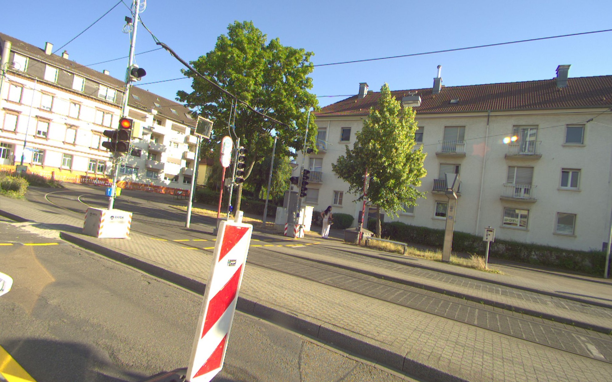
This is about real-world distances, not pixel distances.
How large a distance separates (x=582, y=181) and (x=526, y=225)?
163 inches

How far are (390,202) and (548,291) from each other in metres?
7.17

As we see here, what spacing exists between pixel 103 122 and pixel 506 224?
5043 centimetres

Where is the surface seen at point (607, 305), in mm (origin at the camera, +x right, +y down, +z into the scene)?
(8423, 2877, 8842)

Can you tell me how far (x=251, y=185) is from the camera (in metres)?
40.2

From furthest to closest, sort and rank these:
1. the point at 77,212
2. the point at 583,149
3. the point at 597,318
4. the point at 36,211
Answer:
the point at 583,149
the point at 77,212
the point at 36,211
the point at 597,318

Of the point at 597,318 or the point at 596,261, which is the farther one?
the point at 596,261

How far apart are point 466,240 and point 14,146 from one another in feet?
159

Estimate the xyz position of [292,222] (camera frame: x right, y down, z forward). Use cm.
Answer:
(-79, 118, 1686)

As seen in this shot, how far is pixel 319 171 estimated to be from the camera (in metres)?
29.5

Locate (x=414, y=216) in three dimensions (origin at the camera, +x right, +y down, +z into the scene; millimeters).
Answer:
(8733, 1369, 25535)

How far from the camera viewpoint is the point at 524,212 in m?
22.3

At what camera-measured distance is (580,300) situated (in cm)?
913

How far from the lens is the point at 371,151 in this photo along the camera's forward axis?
13897mm

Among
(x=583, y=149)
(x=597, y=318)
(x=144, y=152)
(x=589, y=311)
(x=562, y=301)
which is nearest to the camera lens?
(x=597, y=318)

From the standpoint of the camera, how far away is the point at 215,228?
14.6 m

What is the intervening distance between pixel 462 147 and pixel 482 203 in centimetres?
434

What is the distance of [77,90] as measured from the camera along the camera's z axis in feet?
137

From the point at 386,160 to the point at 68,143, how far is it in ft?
146

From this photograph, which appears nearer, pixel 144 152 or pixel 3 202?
pixel 3 202

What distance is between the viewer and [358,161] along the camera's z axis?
51.5 feet

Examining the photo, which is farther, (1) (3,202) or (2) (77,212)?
(2) (77,212)

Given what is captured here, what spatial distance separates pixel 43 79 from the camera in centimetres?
3836
